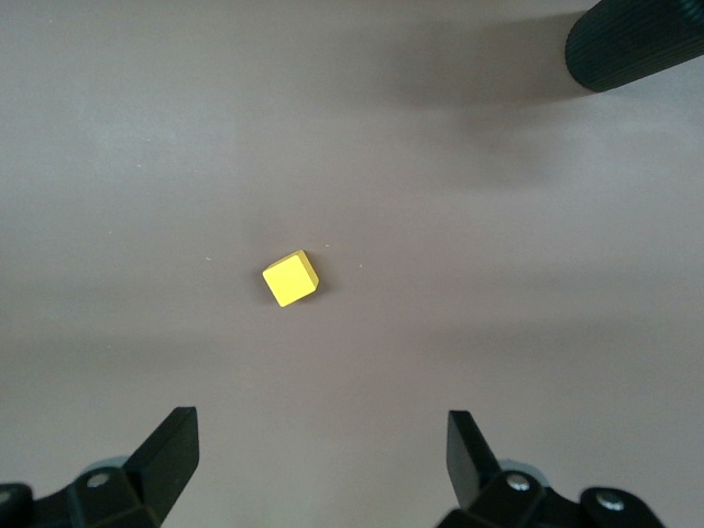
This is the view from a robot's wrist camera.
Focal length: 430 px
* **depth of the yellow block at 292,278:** 50.9 centimetres
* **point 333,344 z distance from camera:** 57.9 centimetres
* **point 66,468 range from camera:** 61.7 centimetres
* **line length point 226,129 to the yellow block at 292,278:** 20.5 centimetres
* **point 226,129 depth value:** 52.7 centimetres
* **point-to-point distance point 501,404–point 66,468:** 63.5 centimetres
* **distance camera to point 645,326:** 57.2 centimetres
